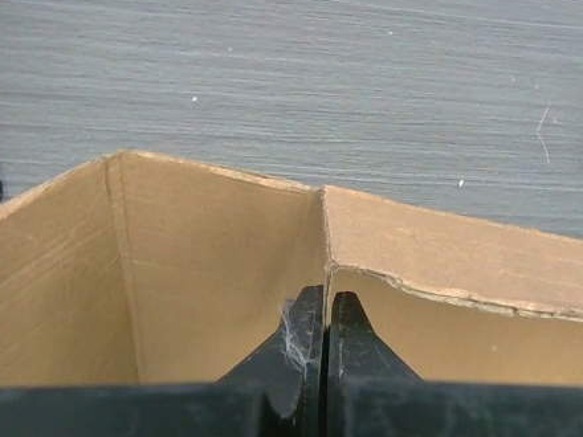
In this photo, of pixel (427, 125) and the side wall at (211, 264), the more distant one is pixel (427, 125).
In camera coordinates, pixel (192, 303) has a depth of 0.20 m.
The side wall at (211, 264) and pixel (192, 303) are 0.02 m apart.
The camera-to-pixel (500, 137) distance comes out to 0.40 m.
